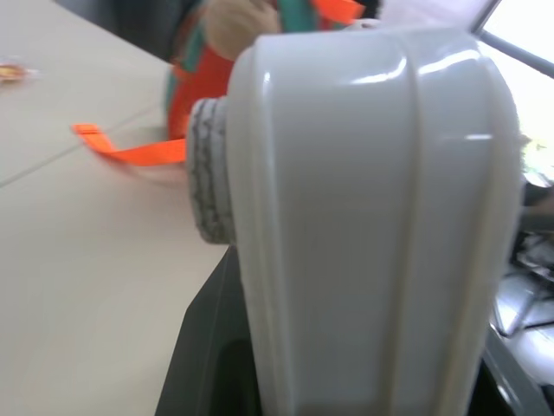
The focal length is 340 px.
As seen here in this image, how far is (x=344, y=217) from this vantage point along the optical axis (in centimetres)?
5.3

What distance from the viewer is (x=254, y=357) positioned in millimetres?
59

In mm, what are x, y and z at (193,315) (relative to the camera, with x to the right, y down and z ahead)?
(-15, 20, 63)

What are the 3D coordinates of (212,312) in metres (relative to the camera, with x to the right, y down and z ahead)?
(-0.012, 0.019, 0.063)

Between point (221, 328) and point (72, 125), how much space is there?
45.1 centimetres

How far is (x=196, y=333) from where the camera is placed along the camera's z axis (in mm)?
60

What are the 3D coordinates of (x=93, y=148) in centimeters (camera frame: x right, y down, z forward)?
(-21.9, -7.3, 40.9)

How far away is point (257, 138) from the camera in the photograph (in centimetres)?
5.1

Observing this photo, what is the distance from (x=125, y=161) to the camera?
415mm

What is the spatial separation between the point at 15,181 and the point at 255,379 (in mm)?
374

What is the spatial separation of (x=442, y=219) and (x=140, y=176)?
1.330ft

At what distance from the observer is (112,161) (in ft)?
1.34

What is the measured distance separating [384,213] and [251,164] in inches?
0.86

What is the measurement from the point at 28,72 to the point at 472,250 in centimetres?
57.2

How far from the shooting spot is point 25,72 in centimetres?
45.0

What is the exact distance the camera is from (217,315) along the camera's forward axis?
0.06 metres

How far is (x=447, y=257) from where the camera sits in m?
0.05
